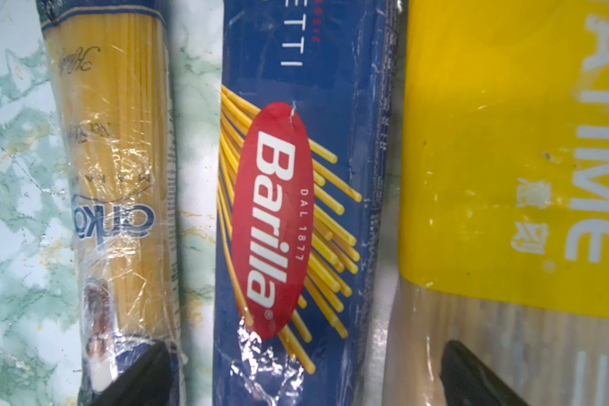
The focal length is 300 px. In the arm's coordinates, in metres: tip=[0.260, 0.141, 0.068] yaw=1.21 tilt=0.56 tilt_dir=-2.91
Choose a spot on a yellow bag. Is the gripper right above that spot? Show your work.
Yellow bag: at (525, 135)
Going straight down, the gripper lands at: (318, 329)
Offset right in the image ≈ 0.066 m
Offset up in the image ≈ 0.066 m
Image right, in the arm's axes = (cos(yaw), sin(yaw)) = (cos(1.21), sin(1.21)) = (0.353, 0.936)
Image up, in the arm's axes = (-sin(yaw), cos(yaw)) = (-0.936, 0.353)
Move = offset right * image right + offset up * image up = 0.066 * (0.353, 0.936) + 0.066 * (-0.936, 0.353) = (-0.038, 0.085) m
New position = tip + move = (0.260, 0.141) + (-0.038, 0.085) = (0.222, 0.226) m
Distance to move = sqrt((-0.038)^2 + 0.085^2) = 0.093 m
Lined up (within 0.02 m)? 0.093 >= 0.02, so no
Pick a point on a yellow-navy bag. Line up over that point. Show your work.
Yellow-navy bag: at (116, 158)
Going straight down, the gripper lands at: (318, 329)
Offset right in the image ≈ -0.113 m
Offset up in the image ≈ 0.063 m
Image right, in the arm's axes = (cos(yaw), sin(yaw)) = (cos(1.21), sin(1.21)) = (0.353, 0.936)
Image up, in the arm's axes = (-sin(yaw), cos(yaw)) = (-0.936, 0.353)
Move = offset right * image right + offset up * image up = -0.113 * (0.353, 0.936) + 0.063 * (-0.936, 0.353) = (-0.099, -0.084) m
New position = tip + move = (0.260, 0.141) + (-0.099, -0.084) = (0.161, 0.057) m
Distance to move = sqrt((-0.099)^2 + (-0.084)^2) = 0.130 m
Already lined up (within 0.02 m)? 0.130 >= 0.02, so no
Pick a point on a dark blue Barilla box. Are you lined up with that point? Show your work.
Dark blue Barilla box: at (298, 181)
Going straight down, the gripper lands at: (318, 329)
Offset right in the image ≈ -0.007 m
Offset up in the image ≈ 0.052 m
Image right, in the arm's axes = (cos(yaw), sin(yaw)) = (cos(1.21), sin(1.21)) = (0.353, 0.936)
Image up, in the arm's axes = (-sin(yaw), cos(yaw)) = (-0.936, 0.353)
Move = offset right * image right + offset up * image up = -0.007 * (0.353, 0.936) + 0.052 * (-0.936, 0.353) = (-0.051, 0.012) m
New position = tip + move = (0.260, 0.141) + (-0.051, 0.012) = (0.209, 0.153) m
Distance to move = sqrt((-0.051)^2 + 0.012^2) = 0.052 m
Lined up (within 0.02 m)? 0.052 >= 0.02, so no
